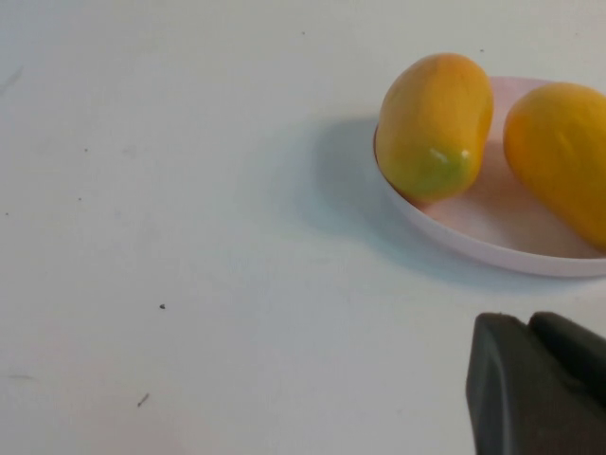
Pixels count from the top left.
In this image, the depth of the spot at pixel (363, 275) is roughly 295 mm.
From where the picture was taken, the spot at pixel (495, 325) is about 103 mm away.
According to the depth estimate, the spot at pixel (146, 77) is 465 mm from the camera.
